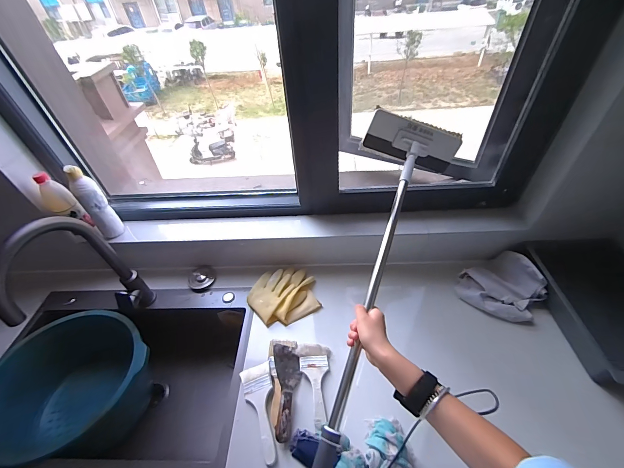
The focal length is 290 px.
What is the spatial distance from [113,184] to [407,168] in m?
1.008

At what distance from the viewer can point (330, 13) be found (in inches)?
21.61

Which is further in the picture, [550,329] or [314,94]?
[550,329]

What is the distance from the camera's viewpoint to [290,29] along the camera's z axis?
585mm

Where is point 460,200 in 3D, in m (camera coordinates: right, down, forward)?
(0.457, -0.104, 0.901)

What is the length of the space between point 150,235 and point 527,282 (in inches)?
50.38

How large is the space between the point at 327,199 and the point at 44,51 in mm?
898

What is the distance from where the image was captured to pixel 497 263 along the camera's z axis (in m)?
0.842

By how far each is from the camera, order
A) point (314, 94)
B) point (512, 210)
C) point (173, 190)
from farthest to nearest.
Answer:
point (173, 190) > point (512, 210) > point (314, 94)

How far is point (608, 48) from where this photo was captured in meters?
0.586

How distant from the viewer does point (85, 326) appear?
939 mm

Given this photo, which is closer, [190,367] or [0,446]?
[0,446]

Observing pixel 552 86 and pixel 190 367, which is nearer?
pixel 552 86

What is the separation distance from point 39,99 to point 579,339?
1.472 m

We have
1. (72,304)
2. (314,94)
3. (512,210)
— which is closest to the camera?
(314,94)

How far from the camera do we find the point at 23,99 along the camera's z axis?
73.7 cm

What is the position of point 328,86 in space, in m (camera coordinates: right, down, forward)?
(0.036, -0.328, 0.652)

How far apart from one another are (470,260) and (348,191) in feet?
1.480

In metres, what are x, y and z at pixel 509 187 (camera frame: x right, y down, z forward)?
(0.567, -0.134, 0.840)

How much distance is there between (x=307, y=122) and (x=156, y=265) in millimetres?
592

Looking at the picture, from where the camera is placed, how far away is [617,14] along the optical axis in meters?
0.560

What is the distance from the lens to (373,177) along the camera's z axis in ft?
3.622

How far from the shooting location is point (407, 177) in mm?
669
